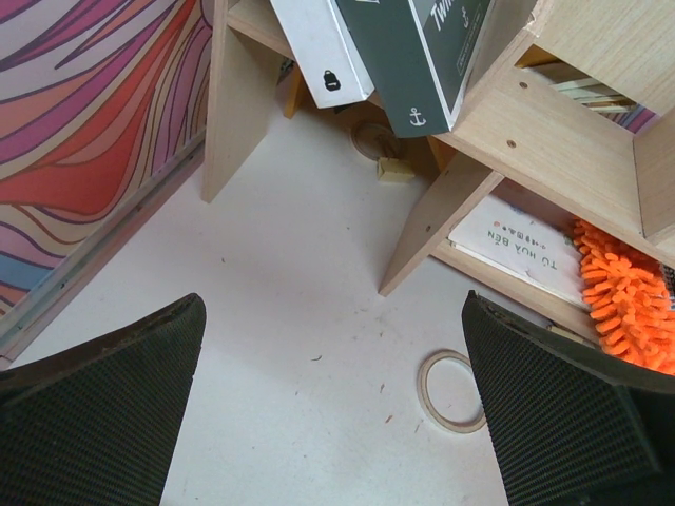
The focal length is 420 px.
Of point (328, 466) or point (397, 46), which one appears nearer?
point (397, 46)

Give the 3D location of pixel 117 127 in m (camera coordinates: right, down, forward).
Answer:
(-0.237, -0.135, 0.443)

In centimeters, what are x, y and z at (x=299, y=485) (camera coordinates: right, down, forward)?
(-3.7, 22.1, 39.0)

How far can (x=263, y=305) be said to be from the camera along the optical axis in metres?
0.470

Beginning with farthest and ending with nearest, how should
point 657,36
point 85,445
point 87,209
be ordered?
point 87,209, point 657,36, point 85,445

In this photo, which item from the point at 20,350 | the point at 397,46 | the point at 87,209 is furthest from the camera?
the point at 87,209

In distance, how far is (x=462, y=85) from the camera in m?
0.289

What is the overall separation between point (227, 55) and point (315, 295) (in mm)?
273

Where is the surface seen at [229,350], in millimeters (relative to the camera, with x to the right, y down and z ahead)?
(-113, 103, 433)

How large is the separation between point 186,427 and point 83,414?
1.144ft

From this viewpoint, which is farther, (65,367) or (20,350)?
(20,350)

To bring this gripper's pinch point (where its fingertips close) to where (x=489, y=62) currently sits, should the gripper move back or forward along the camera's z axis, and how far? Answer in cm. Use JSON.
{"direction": "forward", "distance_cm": 12.4}

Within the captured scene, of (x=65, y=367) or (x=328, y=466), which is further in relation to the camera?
(x=328, y=466)

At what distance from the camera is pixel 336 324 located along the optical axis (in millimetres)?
486

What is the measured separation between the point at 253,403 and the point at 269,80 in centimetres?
36.0

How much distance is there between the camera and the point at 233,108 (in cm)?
42.6

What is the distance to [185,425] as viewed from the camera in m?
0.386

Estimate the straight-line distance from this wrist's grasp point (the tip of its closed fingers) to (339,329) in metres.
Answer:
0.342

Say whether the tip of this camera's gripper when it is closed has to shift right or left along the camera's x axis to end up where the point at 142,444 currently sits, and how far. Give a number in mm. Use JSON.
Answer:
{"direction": "left", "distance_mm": 46}

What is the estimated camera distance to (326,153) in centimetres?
61.9

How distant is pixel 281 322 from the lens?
46.6cm

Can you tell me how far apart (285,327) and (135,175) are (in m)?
0.279

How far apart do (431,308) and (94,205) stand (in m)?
0.428

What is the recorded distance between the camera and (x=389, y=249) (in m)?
0.565

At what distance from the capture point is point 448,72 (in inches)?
10.55

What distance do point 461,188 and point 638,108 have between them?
7.35 inches

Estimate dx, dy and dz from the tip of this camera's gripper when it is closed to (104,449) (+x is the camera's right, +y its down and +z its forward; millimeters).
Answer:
(-46, 23, -65)
